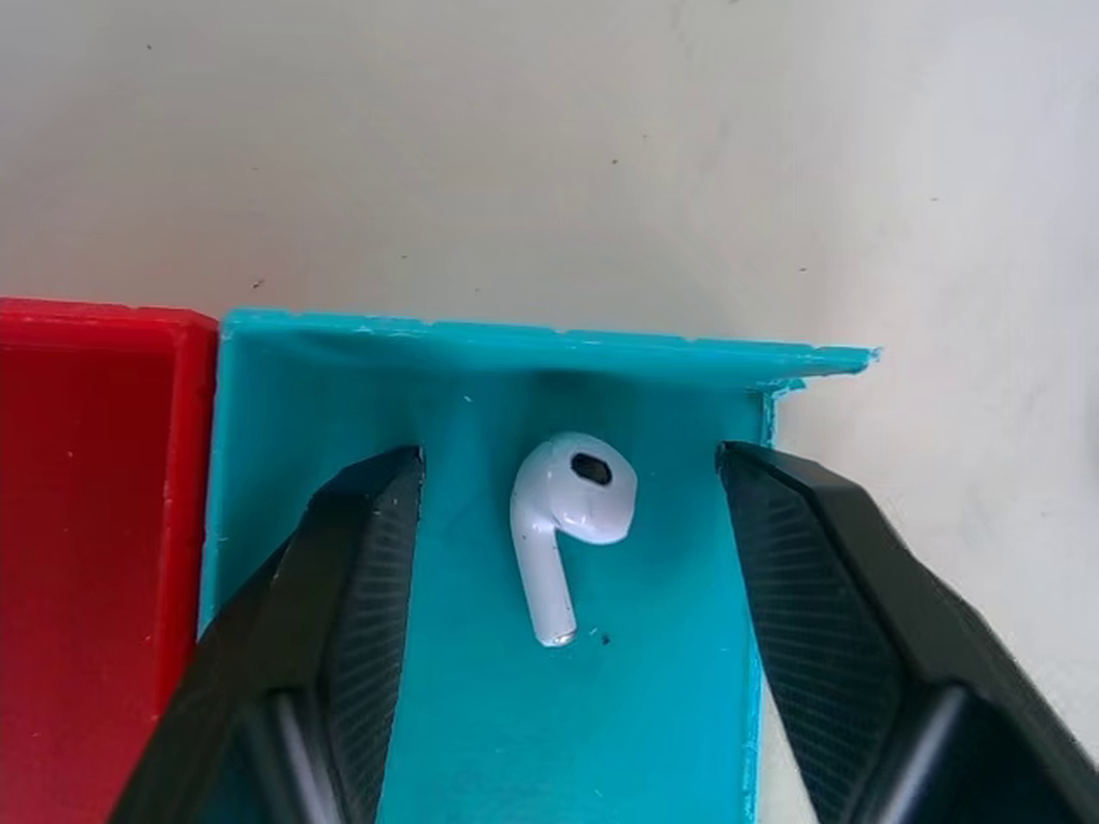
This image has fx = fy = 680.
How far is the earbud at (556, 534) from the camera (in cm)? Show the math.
Real span ≈ 2.5 cm
Endpoints: (526, 594), (603, 441)
Span in the image = √((603 − 526)² + (594 − 441)²) = 171 px
Distance = focal length × real span / span in the image = 680 × 2.5 / 171 = 9.9 cm
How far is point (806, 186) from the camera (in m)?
0.116
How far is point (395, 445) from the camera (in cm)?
10.7
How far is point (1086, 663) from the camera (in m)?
0.118
